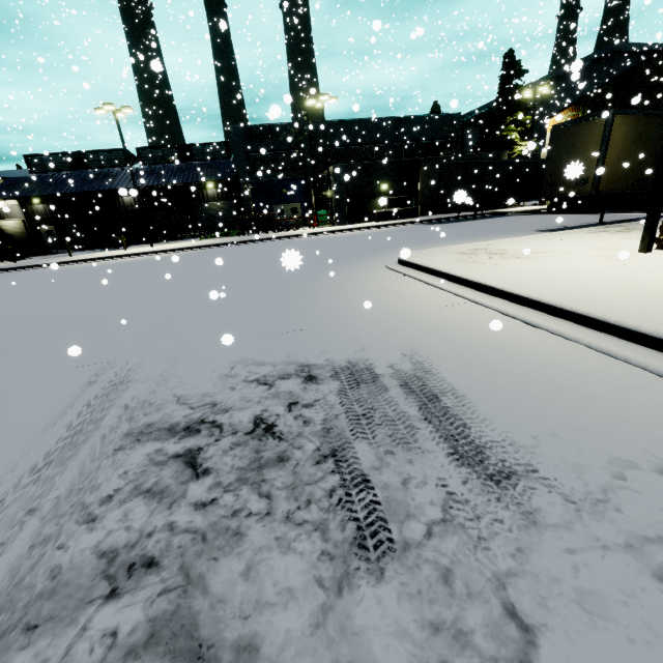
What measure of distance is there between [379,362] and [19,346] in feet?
23.5

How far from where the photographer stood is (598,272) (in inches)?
257

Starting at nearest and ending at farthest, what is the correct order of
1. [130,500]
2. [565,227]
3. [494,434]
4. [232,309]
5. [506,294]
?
1. [130,500]
2. [494,434]
3. [506,294]
4. [232,309]
5. [565,227]

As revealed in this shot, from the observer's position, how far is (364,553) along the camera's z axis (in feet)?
6.57

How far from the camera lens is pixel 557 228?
15.7 metres

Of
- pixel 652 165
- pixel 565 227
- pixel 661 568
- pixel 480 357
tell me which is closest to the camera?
pixel 661 568

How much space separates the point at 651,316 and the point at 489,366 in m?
2.30

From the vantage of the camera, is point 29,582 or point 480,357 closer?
point 29,582

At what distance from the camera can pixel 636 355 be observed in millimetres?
3723

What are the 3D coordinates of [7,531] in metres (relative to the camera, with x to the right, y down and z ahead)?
(-2.36, 1.46, 2.41)

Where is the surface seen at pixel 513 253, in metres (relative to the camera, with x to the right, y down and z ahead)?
(5.13, -2.21, 9.36)

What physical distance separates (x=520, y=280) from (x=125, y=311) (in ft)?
30.2

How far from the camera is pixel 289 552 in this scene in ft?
6.77

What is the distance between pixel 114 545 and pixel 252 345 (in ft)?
11.1

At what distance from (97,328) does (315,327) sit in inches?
195

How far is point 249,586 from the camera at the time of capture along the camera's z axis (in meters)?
1.90

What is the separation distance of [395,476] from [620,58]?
59.6 m

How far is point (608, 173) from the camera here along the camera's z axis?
1238 centimetres

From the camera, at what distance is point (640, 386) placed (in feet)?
10.9

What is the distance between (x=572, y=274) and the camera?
6633mm

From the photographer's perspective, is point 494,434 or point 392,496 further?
point 494,434

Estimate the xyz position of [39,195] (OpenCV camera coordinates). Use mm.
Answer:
(-28205, -13176, 32062)

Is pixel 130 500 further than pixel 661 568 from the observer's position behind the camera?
Yes
